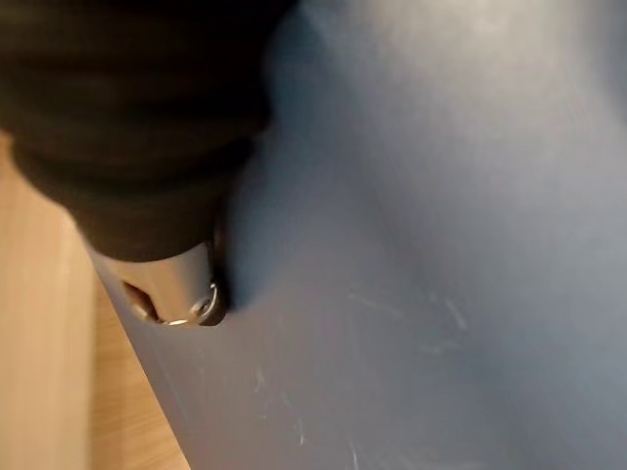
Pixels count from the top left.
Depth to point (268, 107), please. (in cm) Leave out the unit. 7.7
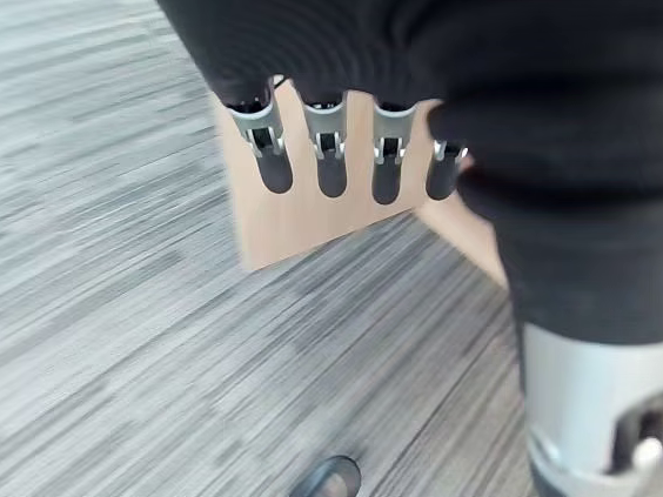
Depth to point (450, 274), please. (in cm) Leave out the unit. 61.8
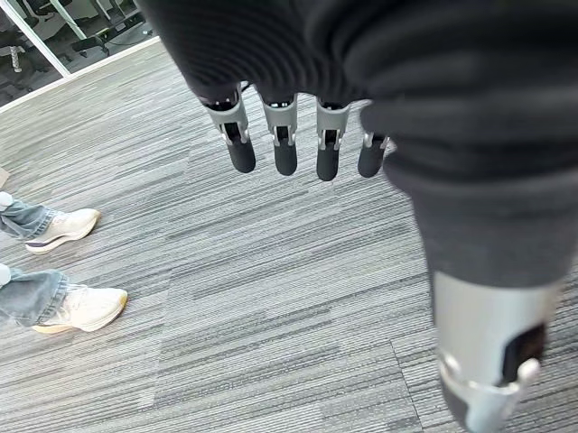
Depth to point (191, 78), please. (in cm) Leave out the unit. 8.3
